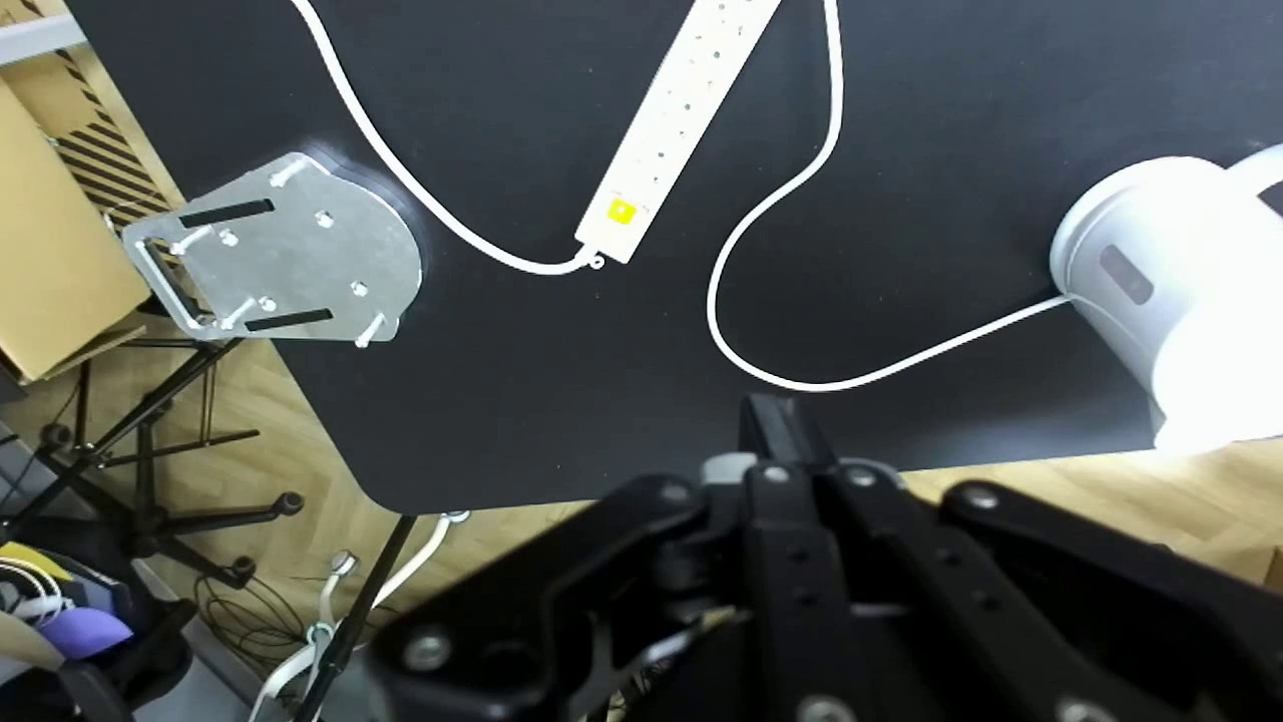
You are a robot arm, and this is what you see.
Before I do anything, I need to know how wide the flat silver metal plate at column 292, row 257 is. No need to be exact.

about 17 cm

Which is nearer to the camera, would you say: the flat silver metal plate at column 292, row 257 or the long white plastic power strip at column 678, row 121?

the long white plastic power strip

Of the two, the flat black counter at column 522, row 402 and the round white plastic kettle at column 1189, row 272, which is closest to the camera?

the round white plastic kettle

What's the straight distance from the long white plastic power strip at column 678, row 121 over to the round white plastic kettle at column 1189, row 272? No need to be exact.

about 35 cm

